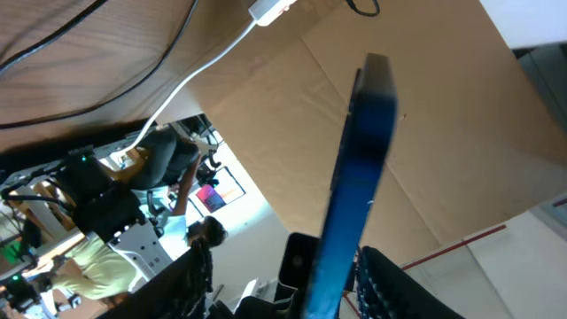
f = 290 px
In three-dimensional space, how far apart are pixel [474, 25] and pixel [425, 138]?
31.0 cm
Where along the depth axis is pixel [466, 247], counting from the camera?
306.2 cm
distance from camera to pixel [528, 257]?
252.9 cm
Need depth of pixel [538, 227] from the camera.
256.7 cm
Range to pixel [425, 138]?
82.3 cm
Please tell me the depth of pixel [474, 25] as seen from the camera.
73.1 cm
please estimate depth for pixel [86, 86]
34.7 cm
